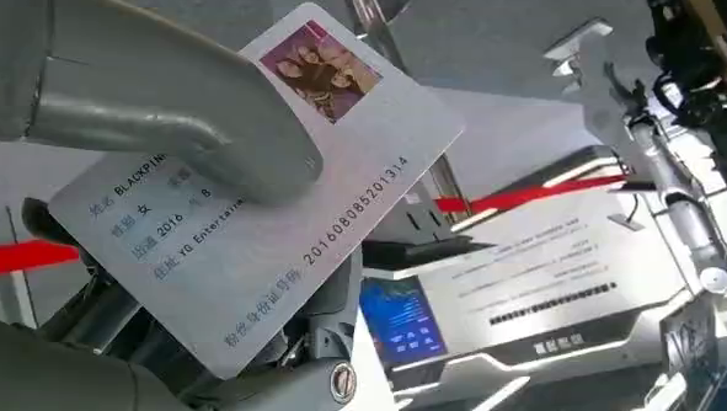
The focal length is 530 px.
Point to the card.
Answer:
(288, 234)

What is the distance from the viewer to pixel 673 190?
1.823m

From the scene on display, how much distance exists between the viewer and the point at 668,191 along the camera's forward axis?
183.8 cm

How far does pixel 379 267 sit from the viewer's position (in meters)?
1.113

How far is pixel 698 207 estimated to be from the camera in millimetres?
1793
